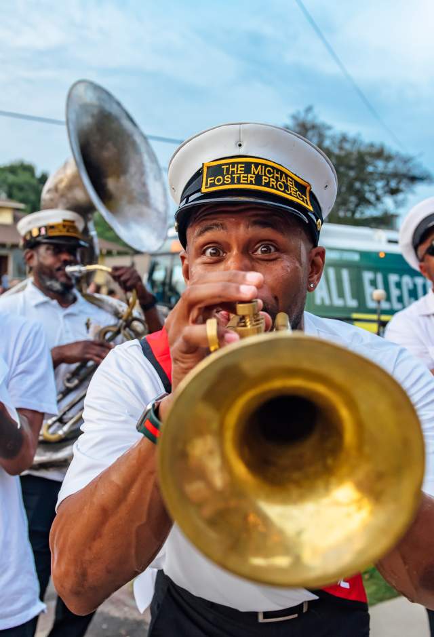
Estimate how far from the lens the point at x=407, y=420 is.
It's roughly 85.8 centimeters from the lens.
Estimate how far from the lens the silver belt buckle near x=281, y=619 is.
It's roughly 114.5 centimeters from the lens.
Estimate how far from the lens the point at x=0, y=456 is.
It's roughly 140.1 centimeters from the lens.
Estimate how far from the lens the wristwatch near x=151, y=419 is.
It's roughly 97.1 centimeters from the lens.
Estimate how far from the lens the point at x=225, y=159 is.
It's roughly 119.3 centimeters from the lens.
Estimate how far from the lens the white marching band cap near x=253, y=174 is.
It's roughly 116.1 centimeters from the lens.
